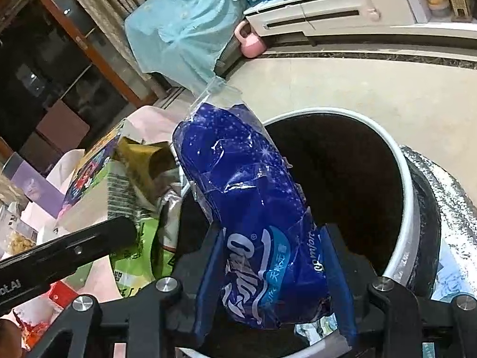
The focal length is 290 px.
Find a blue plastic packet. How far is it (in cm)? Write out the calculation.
Location: (242, 185)
Endpoints: (209, 218), (300, 190)
Apparent span = √((300 − 209)² + (218 − 190)²) = 95 px
Real span ≈ 4.0 cm
Depth = focal length × real span / apparent span = 290 × 4.0 / 95 = 12.2 cm
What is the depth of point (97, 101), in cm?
332.4
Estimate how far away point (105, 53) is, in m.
2.335
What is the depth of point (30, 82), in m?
2.566
